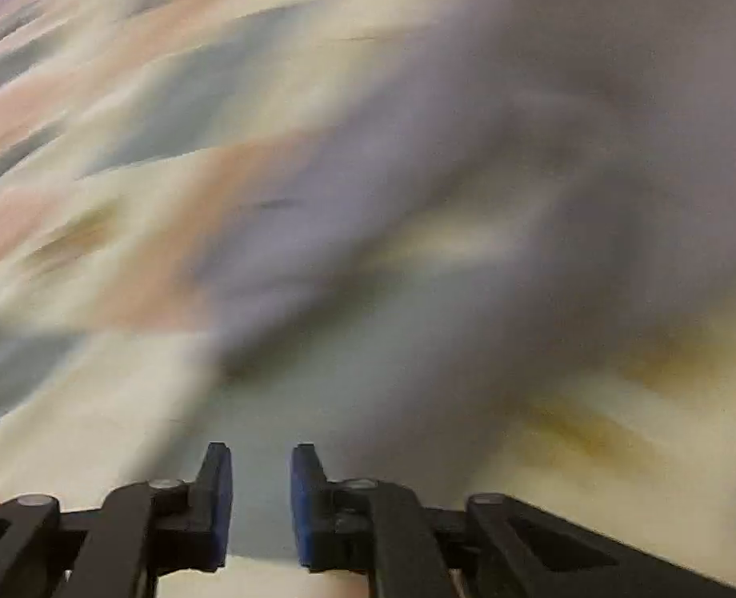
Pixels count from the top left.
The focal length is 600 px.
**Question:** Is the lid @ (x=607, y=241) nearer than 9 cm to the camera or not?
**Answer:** This photo doesn't show any lid.

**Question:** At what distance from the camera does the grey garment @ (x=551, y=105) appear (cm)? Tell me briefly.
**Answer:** Maybe 22.9 cm.

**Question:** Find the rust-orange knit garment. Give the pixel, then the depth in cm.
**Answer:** I can't tell, because I don't see any rust-orange knit garment.

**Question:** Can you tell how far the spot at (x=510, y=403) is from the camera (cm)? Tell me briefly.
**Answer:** Around 19.1 cm.

